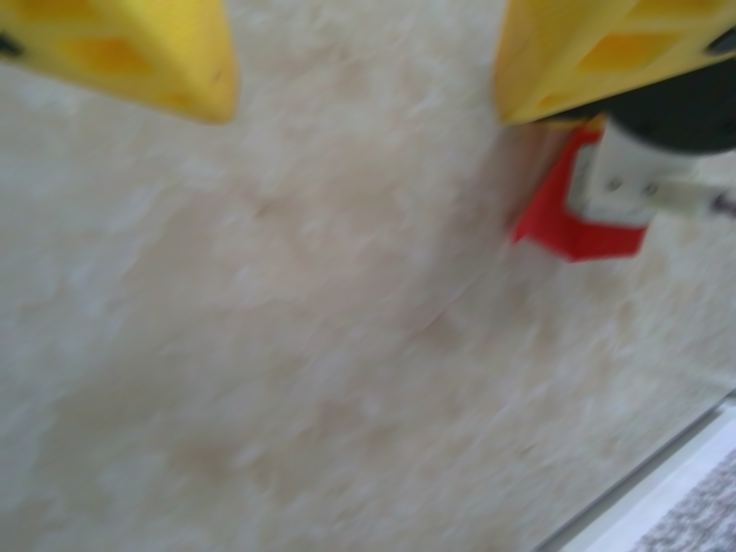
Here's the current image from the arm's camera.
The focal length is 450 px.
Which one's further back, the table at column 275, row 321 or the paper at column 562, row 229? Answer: The paper.
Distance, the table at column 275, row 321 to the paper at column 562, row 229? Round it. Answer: About 8 inches.
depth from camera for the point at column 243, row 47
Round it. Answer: About 8 inches.
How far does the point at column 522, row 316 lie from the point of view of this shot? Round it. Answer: About 14 inches.
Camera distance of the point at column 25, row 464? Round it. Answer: About 7 inches.
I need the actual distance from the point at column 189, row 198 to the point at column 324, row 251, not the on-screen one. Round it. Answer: About 3 inches.
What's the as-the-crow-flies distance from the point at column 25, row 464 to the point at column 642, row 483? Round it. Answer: About 25 inches.
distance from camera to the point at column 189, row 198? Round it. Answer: About 8 inches.
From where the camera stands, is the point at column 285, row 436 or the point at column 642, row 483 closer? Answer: The point at column 285, row 436.
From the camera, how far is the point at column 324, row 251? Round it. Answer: About 10 inches.
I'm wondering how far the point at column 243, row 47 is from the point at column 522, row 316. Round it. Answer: About 11 inches.
